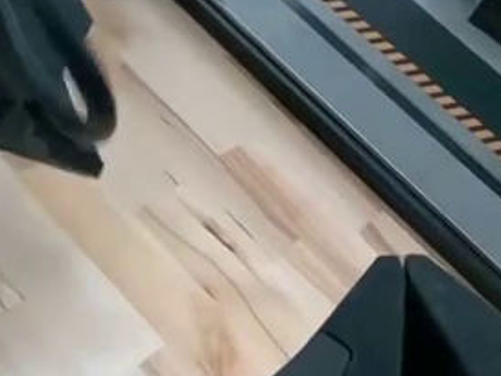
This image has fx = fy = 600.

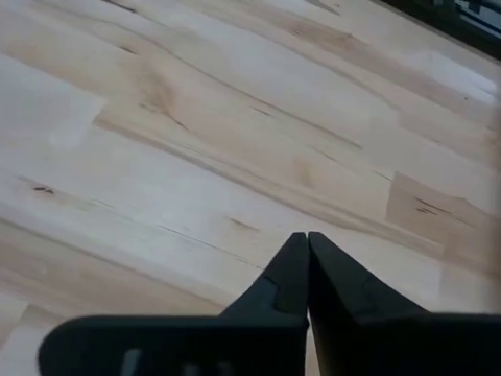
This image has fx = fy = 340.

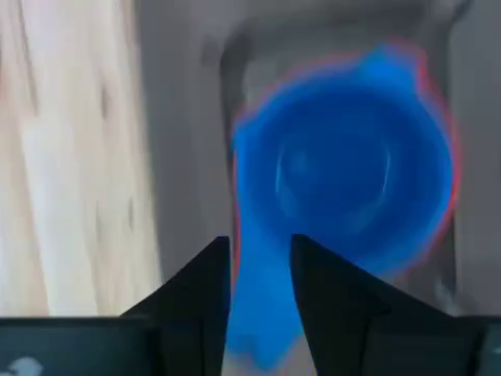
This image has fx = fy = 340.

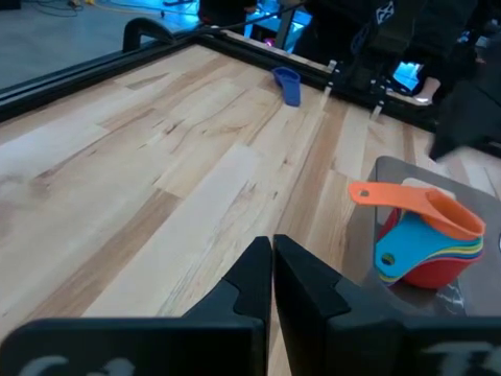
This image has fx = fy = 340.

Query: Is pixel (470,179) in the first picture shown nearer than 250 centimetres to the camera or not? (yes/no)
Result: yes
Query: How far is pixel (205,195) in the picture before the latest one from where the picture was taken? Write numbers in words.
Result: twenty-one centimetres
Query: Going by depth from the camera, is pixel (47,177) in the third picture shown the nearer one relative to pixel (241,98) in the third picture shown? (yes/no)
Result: no
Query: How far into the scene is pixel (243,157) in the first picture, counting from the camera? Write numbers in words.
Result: forty-eight centimetres
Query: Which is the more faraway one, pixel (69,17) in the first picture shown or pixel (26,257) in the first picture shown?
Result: pixel (26,257) in the first picture shown
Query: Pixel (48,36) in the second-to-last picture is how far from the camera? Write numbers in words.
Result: twenty-two centimetres
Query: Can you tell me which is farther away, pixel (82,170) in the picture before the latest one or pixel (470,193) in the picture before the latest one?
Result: pixel (82,170) in the picture before the latest one
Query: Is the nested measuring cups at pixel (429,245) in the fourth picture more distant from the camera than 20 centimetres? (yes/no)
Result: yes
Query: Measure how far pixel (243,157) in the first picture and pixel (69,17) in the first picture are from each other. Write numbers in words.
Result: twenty-seven centimetres
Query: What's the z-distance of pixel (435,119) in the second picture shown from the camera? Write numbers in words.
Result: twenty-nine centimetres
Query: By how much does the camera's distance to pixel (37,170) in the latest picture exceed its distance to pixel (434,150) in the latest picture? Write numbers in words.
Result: six centimetres
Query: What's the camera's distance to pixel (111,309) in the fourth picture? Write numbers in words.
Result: twenty-four centimetres
